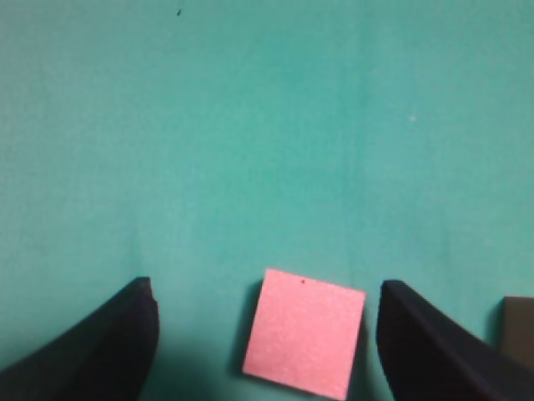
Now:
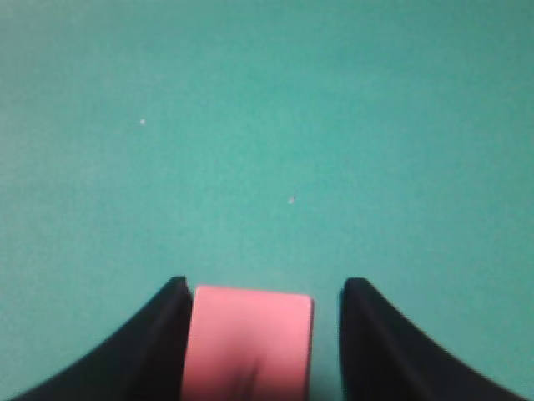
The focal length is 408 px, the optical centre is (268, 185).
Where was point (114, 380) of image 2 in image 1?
on the gripper
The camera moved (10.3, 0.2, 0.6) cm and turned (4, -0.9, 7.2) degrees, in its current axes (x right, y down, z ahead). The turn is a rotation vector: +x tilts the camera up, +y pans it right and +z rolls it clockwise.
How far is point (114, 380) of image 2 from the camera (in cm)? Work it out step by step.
Same point in image 1: it moves with the camera, so can't triangulate
Depth by eye ≈ 6.9 cm
